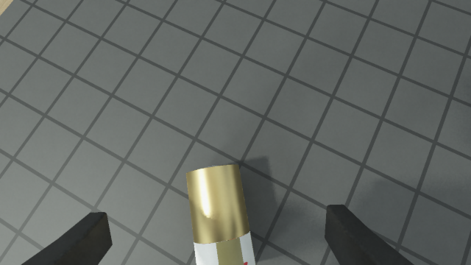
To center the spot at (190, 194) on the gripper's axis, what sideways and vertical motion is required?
1.7 cm left, then 0.2 cm up
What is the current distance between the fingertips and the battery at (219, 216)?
1.5 cm
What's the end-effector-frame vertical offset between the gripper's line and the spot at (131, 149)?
1.6 cm up
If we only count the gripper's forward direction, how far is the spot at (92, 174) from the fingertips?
5.9 cm
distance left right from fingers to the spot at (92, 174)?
9.3 cm left
